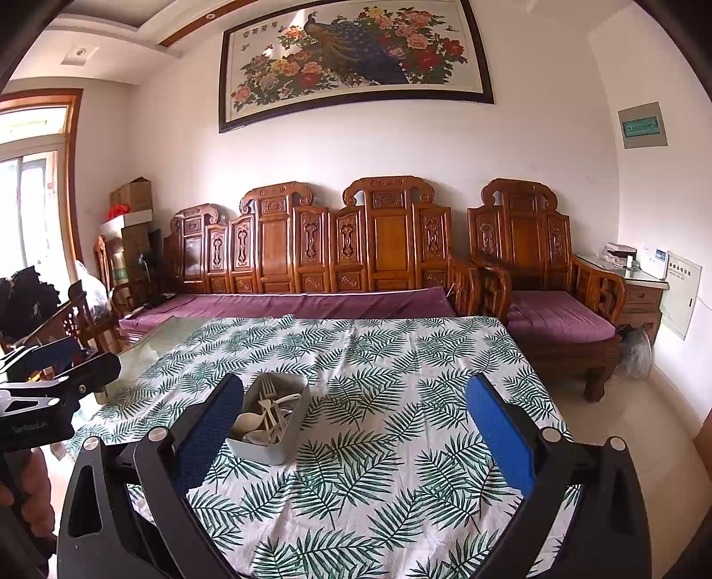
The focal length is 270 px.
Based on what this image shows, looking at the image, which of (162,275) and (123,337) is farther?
(162,275)

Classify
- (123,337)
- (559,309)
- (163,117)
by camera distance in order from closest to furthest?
(559,309), (123,337), (163,117)

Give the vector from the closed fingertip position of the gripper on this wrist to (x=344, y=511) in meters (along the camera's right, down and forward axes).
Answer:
(-0.016, 0.269, 0.183)

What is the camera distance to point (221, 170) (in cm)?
159.2

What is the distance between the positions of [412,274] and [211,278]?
134.4 centimetres

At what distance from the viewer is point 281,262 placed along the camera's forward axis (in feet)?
5.331

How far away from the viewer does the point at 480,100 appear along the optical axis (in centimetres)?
117.0

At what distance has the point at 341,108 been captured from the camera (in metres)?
1.355

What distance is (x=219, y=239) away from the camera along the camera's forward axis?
1698 millimetres

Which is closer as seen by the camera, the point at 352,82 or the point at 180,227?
the point at 352,82

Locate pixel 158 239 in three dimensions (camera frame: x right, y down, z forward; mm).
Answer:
(-1622, -507, 1804)

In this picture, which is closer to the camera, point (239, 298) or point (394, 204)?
point (394, 204)

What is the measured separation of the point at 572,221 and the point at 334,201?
153.8cm

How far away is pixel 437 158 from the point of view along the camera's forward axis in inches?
54.00

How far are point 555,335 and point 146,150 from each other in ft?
10.141

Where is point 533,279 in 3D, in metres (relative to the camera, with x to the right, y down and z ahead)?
(1.037, -0.124, 1.345)

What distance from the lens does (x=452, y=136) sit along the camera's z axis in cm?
130.9

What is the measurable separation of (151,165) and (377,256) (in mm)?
2081

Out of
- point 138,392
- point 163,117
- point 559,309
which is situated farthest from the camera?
point 163,117

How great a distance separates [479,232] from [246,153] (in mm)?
1547

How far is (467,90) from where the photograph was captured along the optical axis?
116.2 cm

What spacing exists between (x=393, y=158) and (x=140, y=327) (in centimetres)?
181.3

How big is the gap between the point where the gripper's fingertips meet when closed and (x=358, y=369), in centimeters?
55.2

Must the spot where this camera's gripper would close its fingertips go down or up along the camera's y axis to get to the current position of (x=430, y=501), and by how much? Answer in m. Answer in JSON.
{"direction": "down", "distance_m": 0.259}

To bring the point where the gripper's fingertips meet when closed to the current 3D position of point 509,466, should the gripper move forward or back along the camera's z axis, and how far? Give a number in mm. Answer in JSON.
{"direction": "back", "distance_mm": 62}

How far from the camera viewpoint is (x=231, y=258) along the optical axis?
169.1cm

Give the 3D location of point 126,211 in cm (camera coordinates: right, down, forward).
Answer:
(-176.8, -69.3, 148.7)
